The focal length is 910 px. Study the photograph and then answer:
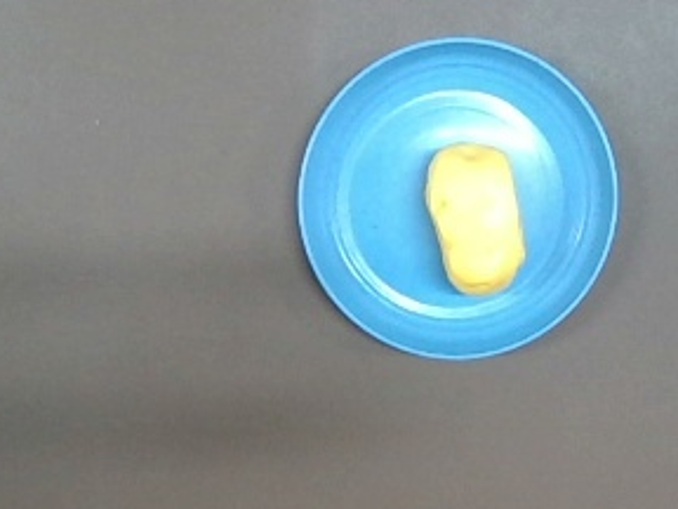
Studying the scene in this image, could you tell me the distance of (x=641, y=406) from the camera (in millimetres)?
592

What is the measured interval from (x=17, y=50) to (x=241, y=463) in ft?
1.005

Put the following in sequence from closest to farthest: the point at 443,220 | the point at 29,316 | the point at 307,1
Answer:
the point at 443,220 < the point at 307,1 < the point at 29,316

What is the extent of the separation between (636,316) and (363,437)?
0.199 meters

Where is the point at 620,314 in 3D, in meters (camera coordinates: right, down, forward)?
(0.184, 0.040, 0.586)

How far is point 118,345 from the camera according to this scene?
624 mm

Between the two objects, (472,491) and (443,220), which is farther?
(472,491)

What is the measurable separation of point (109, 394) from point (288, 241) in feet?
0.541

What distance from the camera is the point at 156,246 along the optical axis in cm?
61.3

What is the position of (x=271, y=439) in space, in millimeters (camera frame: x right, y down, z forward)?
(-46, 128, 622)

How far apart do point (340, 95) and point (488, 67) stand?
92mm

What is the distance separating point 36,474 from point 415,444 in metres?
0.269

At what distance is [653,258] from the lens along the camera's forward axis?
58.0 cm

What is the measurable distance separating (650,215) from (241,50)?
0.280 meters

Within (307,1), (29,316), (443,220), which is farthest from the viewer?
(29,316)

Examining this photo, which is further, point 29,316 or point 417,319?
point 29,316

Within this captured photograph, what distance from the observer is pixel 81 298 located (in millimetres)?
623

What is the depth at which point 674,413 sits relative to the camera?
0.589 meters

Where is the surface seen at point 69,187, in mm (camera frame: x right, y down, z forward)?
(-176, -43, 614)

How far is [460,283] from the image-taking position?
0.551 m

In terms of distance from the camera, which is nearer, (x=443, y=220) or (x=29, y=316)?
(x=443, y=220)

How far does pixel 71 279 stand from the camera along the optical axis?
622mm

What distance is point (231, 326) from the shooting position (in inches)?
24.20
